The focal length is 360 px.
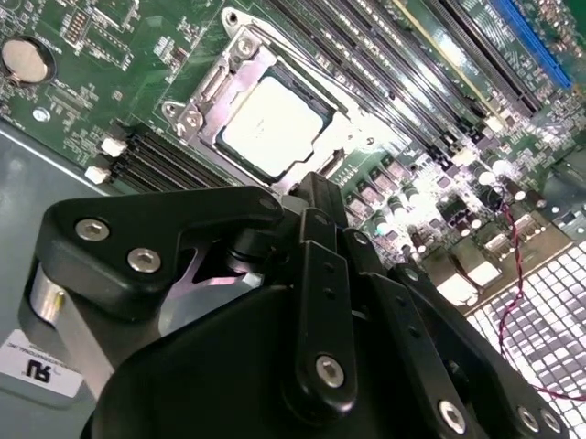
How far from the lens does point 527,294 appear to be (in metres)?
0.207

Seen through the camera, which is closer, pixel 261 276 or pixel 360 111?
pixel 261 276

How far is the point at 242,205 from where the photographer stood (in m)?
0.107

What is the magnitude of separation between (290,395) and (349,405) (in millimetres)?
10

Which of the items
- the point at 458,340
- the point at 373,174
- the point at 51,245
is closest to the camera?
the point at 51,245

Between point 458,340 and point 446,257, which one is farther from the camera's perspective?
point 446,257

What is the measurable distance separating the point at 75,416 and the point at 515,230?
22.9 centimetres

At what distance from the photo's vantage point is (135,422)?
51mm

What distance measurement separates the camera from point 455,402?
7.1 cm

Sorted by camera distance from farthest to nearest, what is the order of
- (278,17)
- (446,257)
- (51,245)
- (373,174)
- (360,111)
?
(446,257)
(373,174)
(360,111)
(278,17)
(51,245)

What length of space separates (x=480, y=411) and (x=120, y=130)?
18.7cm

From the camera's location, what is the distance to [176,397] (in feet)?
0.187

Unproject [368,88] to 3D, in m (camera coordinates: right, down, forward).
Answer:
(0.040, -0.067, 0.188)

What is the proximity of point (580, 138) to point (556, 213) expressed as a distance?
45 millimetres

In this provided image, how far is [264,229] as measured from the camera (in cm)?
11.0

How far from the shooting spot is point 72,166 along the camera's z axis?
0.688 ft

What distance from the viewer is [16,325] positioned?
136 mm

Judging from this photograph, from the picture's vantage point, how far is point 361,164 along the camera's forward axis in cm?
21.3

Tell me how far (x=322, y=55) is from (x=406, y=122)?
5.8 cm

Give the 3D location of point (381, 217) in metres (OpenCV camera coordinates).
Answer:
(0.057, 0.000, 0.231)

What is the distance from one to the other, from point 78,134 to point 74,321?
16.6 centimetres

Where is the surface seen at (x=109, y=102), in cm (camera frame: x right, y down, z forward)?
(-9.8, -6.1, 19.3)
